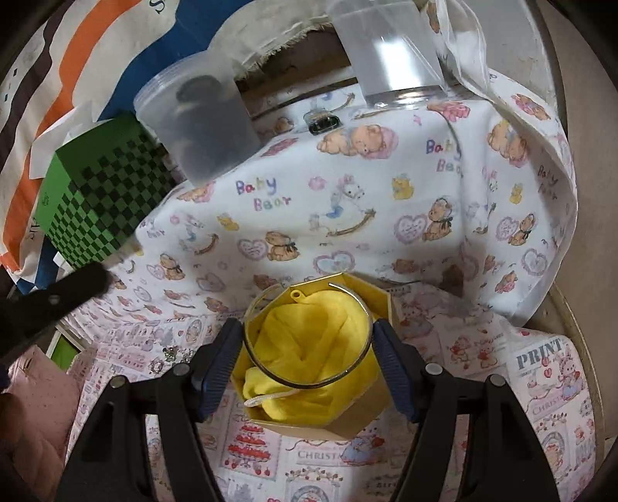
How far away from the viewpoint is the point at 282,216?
0.165 m

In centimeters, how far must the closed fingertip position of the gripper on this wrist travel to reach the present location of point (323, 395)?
5.0

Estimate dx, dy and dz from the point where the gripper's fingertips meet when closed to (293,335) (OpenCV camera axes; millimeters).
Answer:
(-12, 24, 55)

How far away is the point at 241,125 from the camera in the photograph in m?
0.167

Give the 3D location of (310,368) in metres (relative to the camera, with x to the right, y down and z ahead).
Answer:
(0.002, 0.077, 0.156)

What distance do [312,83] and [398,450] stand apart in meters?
0.320

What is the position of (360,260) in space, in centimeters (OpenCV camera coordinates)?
(4.5, 0.0, 19.5)

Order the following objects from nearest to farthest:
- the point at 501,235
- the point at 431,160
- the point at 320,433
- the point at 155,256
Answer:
the point at 320,433 < the point at 431,160 < the point at 501,235 < the point at 155,256

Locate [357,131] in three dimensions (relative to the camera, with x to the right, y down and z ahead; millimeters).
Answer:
(30, -78, 126)

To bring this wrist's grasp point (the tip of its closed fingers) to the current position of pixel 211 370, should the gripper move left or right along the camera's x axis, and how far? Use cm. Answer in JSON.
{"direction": "left", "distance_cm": 3.6}

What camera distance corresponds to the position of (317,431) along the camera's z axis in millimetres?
100

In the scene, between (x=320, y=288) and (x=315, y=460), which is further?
(x=320, y=288)

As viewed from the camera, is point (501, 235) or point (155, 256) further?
point (155, 256)

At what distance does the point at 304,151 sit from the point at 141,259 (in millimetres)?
216

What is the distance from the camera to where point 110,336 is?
1.159 ft

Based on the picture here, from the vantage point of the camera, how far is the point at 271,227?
17.5 centimetres

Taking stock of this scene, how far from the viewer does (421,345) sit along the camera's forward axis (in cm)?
15.9

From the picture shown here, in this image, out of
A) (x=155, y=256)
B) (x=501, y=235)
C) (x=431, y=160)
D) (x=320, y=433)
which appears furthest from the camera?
(x=155, y=256)

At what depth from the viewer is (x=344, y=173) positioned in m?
0.140

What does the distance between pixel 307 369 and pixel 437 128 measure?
0.183 meters

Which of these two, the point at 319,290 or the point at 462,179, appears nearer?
the point at 462,179

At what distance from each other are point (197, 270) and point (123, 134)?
19.8 cm

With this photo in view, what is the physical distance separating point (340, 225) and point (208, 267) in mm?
136

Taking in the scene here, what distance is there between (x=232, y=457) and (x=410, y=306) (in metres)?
0.198

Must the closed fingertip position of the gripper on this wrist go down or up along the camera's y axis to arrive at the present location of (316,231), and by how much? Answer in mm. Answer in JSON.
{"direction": "up", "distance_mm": 58}

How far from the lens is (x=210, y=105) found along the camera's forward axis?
0.467 feet

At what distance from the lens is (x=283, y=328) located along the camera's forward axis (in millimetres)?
188
